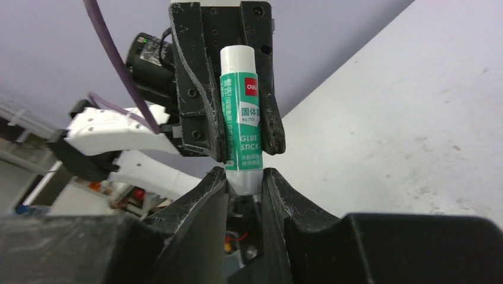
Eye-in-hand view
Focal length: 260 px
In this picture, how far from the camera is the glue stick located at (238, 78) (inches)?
The glue stick located at (238, 78) lies at roughly 4.9 in from the camera.
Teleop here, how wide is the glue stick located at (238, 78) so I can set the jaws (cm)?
The glue stick located at (238, 78) is approximately 1.7 cm in width.
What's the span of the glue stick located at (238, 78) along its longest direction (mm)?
The actual length of the glue stick located at (238, 78) is close to 72 mm.
